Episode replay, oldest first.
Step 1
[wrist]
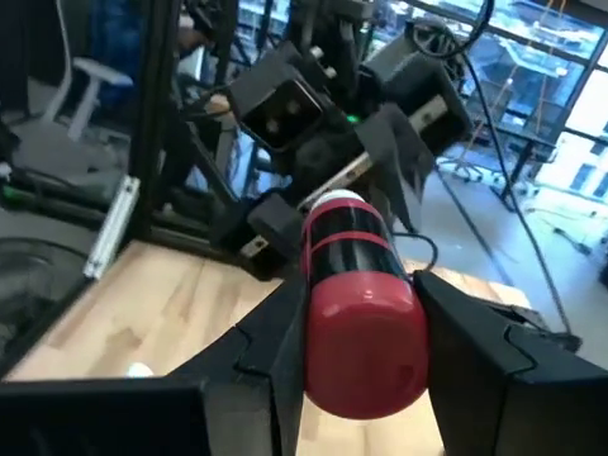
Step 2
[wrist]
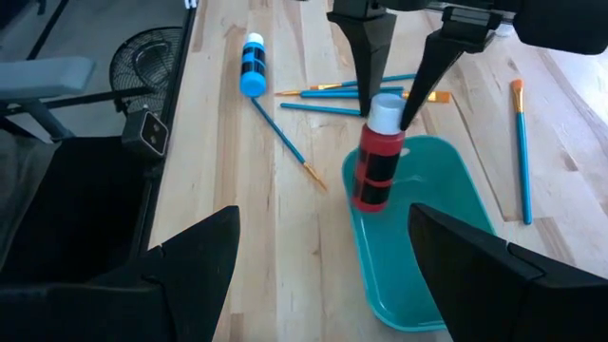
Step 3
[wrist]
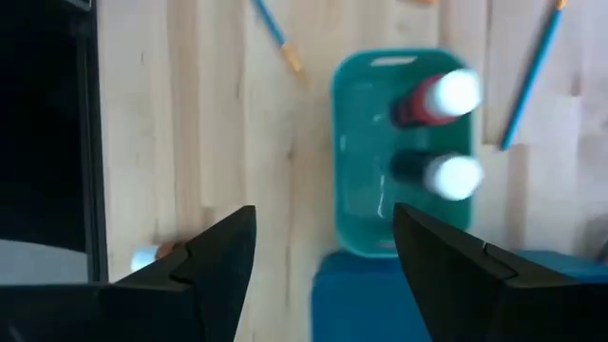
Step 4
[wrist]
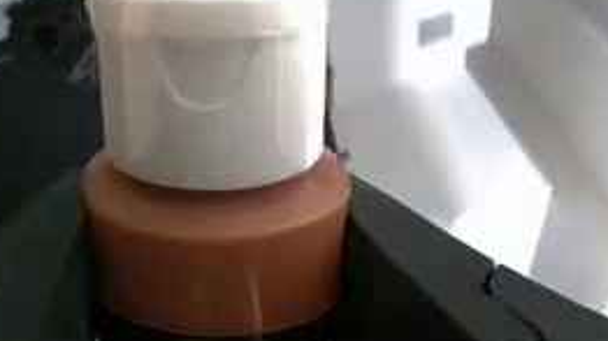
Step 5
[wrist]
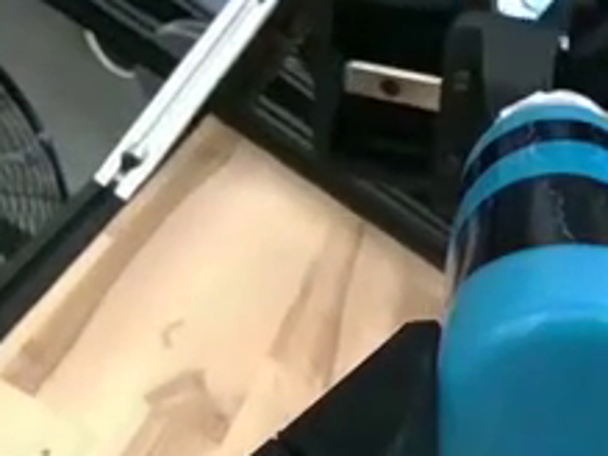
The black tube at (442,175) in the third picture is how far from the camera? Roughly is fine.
Approx. 19 centimeters.
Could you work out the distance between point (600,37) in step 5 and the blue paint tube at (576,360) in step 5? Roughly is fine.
Approx. 17 centimeters.
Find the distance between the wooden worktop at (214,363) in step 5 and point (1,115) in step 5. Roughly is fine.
Approx. 65 centimeters.
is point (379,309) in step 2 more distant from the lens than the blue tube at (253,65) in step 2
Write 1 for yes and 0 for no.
0
